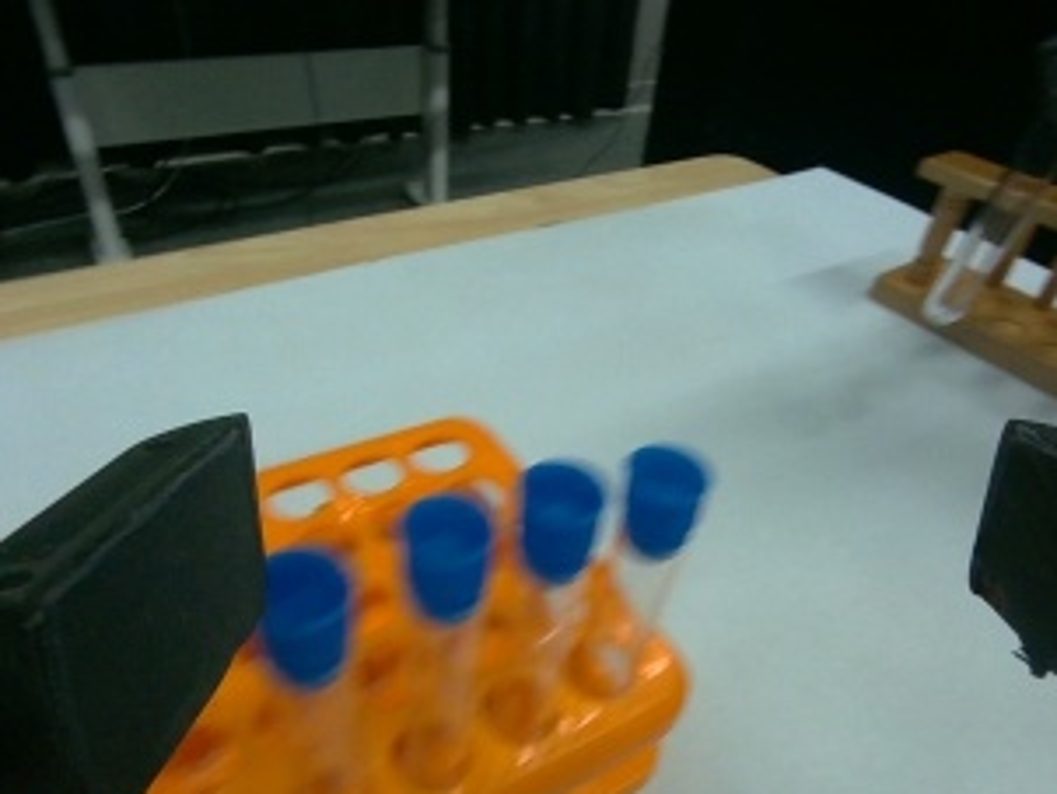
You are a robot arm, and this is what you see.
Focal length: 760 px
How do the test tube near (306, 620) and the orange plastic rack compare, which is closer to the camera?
Between the test tube near (306, 620) and the orange plastic rack, the lens is nearest to the test tube.

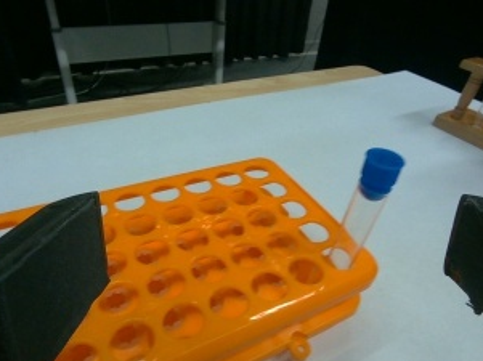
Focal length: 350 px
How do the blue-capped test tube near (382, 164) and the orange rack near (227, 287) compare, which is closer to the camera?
Between the blue-capped test tube near (382, 164) and the orange rack near (227, 287), the lens is nearest to the blue-capped test tube.

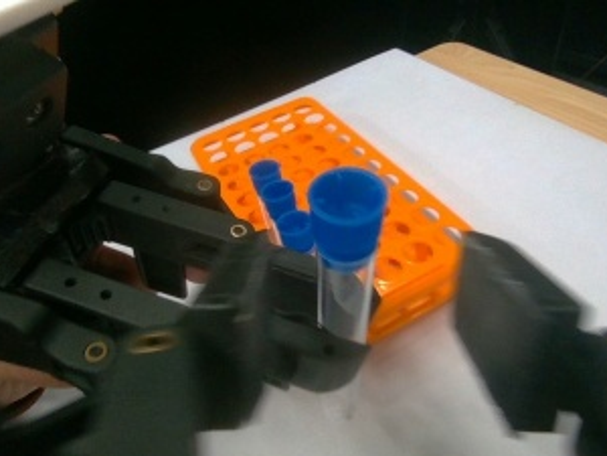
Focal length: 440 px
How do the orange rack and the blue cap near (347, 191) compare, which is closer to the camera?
Between the orange rack and the blue cap near (347, 191), the lens is nearest to the blue cap.

